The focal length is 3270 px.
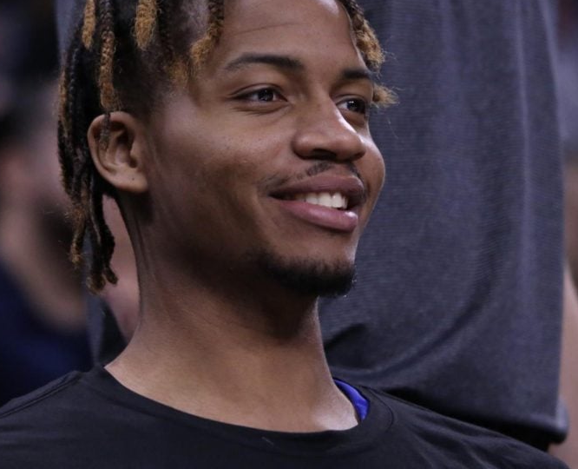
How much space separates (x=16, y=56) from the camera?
12200mm

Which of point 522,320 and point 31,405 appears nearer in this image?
point 31,405

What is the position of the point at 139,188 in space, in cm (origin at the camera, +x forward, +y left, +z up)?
(446, 20, 6)

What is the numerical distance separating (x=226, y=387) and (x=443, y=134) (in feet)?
2.54

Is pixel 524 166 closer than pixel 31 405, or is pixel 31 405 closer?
pixel 31 405

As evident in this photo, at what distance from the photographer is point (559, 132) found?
17.6ft

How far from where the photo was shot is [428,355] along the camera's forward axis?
15.7 feet

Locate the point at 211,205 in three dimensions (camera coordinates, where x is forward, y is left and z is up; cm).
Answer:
(430, 10, 4)

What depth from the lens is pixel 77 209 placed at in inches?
187

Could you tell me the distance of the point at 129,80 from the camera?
14.8ft

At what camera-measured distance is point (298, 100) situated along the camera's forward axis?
4.39 meters

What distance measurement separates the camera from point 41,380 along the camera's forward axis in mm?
7994

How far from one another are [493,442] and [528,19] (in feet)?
2.92

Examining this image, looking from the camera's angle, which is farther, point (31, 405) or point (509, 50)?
point (509, 50)

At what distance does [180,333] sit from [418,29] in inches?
28.6

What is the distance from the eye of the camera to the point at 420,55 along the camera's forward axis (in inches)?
192

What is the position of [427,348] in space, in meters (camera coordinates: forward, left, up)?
(4.78, -0.20, -0.17)

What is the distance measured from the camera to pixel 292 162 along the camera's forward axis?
429 cm

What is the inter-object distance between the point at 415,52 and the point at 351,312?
16.2 inches

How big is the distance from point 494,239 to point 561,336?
1.05 feet

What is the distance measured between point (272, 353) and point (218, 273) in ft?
0.44
